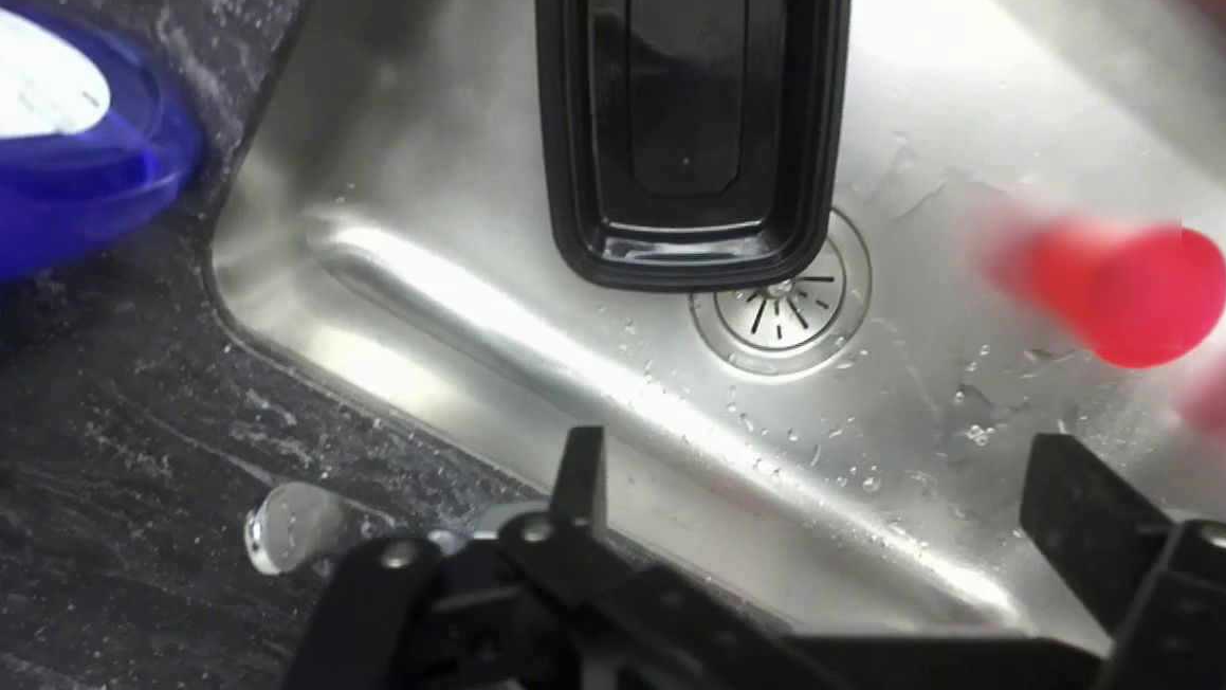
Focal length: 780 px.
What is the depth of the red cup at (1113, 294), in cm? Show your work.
Real size ≈ 7.5 cm
Opposite edges: (1109, 362), (1118, 225)
Size in the image = √((1118 − 1109)² + (362 − 225)²) = 137 px
Distance from the camera = focal length × real size ÷ size in the image = 780 × 7.5 ÷ 137 = 42.7 cm
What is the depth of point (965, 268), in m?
0.483
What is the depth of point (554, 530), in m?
0.116
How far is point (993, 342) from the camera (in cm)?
50.2
